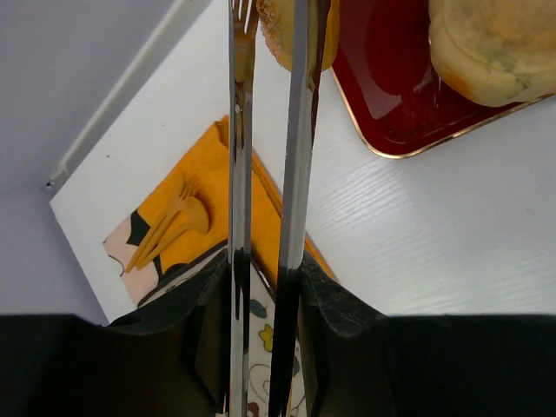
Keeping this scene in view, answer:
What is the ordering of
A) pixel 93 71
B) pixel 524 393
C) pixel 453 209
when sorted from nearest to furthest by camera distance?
pixel 524 393 < pixel 453 209 < pixel 93 71

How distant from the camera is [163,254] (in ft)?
1.322

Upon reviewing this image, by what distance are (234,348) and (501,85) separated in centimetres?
16.8

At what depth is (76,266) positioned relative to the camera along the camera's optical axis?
0.532 metres

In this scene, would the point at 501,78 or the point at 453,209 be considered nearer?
the point at 501,78

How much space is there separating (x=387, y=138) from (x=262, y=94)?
0.117 m

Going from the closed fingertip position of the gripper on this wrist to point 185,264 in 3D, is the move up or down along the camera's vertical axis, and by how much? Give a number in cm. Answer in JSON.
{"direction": "down", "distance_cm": 4.1}

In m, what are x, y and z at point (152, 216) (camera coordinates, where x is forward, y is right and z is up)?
(0.393, -0.148, -0.004)

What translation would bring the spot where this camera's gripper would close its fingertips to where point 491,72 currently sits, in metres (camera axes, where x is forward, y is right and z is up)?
(0.010, 0.106, 0.083)

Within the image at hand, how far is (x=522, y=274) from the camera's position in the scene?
0.222m

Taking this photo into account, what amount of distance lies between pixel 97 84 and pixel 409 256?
37.8 centimetres

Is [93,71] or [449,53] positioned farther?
[93,71]

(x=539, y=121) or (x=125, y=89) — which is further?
(x=125, y=89)

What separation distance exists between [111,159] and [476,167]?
0.393 metres

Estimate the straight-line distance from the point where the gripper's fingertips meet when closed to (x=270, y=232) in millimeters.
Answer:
159

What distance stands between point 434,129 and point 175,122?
0.249m

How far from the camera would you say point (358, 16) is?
228 mm

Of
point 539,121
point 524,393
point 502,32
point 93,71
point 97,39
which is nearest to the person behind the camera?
point 524,393

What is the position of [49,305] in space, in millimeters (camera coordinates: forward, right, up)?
(493, -338, -135)

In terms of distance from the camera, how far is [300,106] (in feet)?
0.330

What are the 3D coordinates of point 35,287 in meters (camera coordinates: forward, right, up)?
(0.489, -0.357, -0.107)

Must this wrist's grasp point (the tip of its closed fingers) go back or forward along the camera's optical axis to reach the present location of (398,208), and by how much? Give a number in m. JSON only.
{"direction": "forward", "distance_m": 0.105}

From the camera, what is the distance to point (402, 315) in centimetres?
3.3

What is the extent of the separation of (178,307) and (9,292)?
527mm

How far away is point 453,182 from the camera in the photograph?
23.1 cm

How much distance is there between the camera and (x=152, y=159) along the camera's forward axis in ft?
1.245

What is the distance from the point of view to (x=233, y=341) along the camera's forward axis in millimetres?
117
